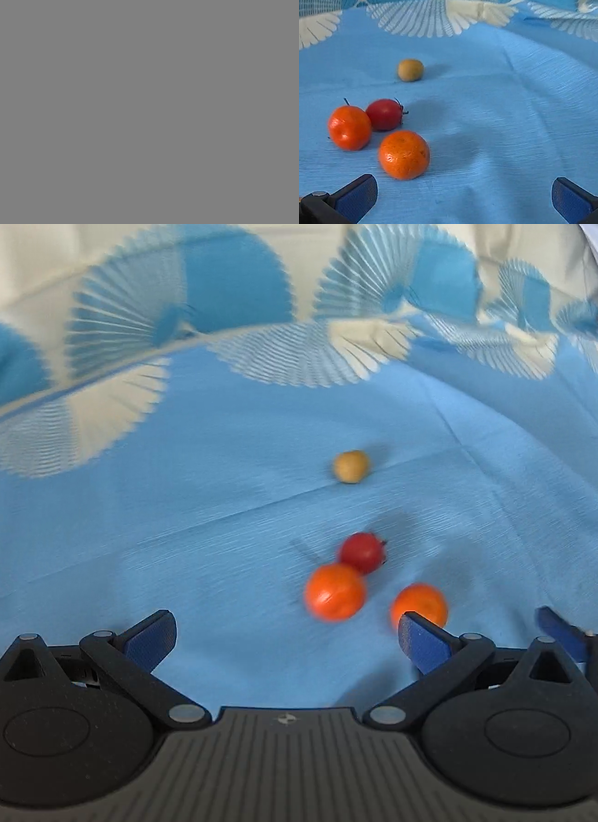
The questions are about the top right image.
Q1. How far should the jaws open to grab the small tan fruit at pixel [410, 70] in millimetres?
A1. 29 millimetres

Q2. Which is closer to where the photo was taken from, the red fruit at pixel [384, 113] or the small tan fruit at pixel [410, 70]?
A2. the red fruit

